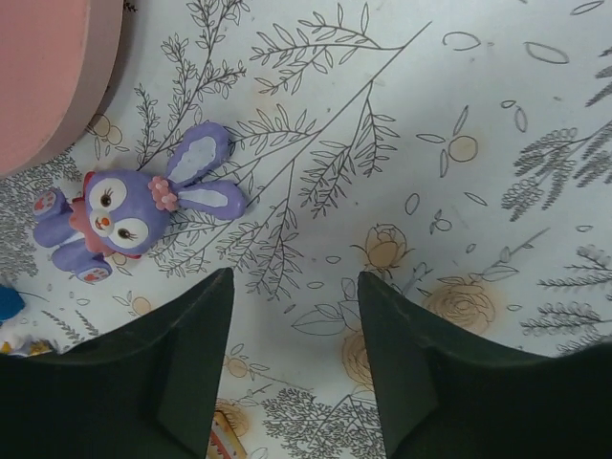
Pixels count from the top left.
<question>Current distance from fingertips to the purple long-eared rabbit figurine? No need to be exact. Spell it out.</question>
<answer>seven centimetres</answer>
